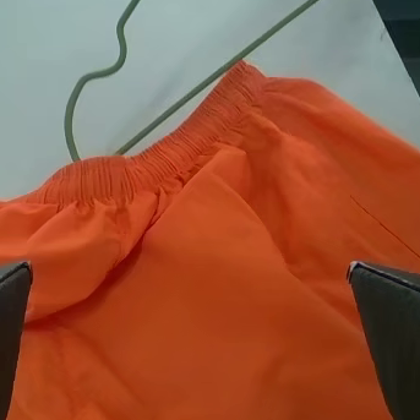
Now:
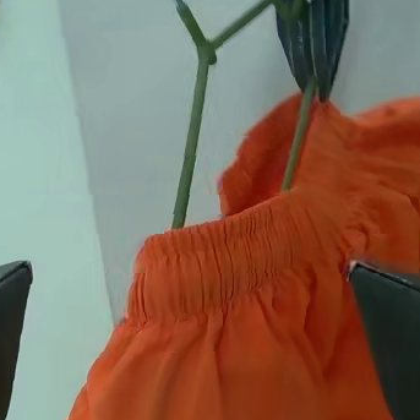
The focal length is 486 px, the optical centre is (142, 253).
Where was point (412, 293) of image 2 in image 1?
on the gripper
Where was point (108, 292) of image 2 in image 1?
out of view
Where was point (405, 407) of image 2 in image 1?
on the gripper
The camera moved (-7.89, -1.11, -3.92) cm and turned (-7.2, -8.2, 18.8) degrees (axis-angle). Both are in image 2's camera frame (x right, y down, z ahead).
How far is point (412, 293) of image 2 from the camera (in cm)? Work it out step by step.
Same point in image 1: it moves with the camera, so can't triangulate
Estimated depth ≈ 8.3 cm
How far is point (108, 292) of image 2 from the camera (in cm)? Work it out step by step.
Same point in image 1: out of view, so can't triangulate
Estimated depth ≈ 40.1 cm
